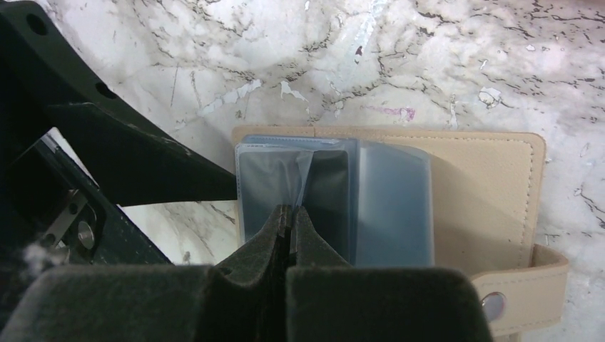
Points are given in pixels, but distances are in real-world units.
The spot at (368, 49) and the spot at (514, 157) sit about 7.9 cm from each other.
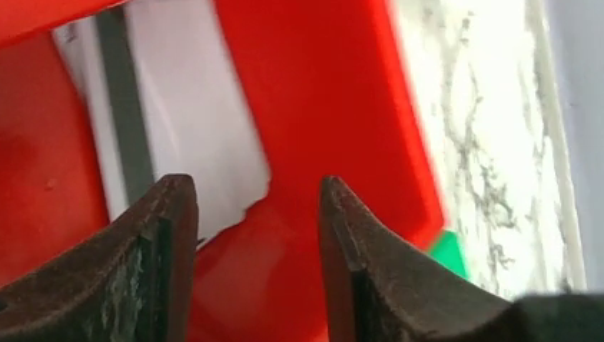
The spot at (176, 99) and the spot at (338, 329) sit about 12.3 cm from each other.
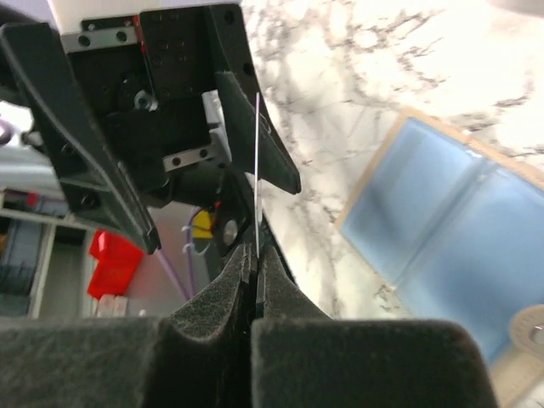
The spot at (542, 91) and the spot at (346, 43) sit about 18.4 cm from each other.
